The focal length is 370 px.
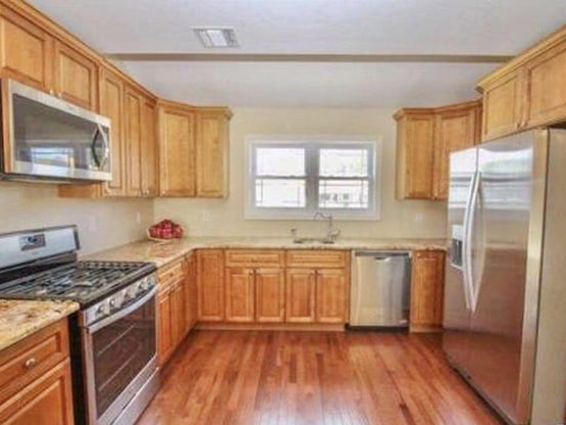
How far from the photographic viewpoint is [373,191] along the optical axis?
4.39 m

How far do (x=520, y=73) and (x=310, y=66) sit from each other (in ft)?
5.35

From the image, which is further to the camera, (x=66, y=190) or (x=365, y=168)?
(x=365, y=168)

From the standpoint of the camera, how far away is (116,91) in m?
2.92

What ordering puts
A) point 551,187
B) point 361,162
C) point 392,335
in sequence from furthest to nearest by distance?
point 361,162 → point 392,335 → point 551,187

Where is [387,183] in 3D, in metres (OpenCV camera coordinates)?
(1.24, -0.35, 4.39)

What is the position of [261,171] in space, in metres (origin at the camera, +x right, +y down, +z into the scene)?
(-0.25, -0.49, 4.42)

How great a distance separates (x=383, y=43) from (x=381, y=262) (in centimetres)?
204

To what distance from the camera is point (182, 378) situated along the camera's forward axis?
2850 millimetres

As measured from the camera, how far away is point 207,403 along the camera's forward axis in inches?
99.2

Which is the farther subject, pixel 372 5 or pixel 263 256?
pixel 263 256

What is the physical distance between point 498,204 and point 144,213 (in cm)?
346

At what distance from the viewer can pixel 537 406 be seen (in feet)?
6.77

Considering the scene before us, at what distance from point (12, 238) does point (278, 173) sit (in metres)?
2.79

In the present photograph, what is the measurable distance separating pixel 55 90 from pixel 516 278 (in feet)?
9.36

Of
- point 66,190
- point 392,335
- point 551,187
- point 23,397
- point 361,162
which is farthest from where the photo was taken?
point 361,162

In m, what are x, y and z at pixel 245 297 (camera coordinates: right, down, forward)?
(-0.38, 0.87, 3.77)

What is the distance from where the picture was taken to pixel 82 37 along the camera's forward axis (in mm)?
2645

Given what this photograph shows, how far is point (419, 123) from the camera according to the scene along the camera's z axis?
4.01m

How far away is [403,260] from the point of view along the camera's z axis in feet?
12.2

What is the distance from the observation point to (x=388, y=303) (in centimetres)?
376

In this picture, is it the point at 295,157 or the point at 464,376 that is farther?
the point at 295,157

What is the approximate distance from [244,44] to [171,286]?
1982mm
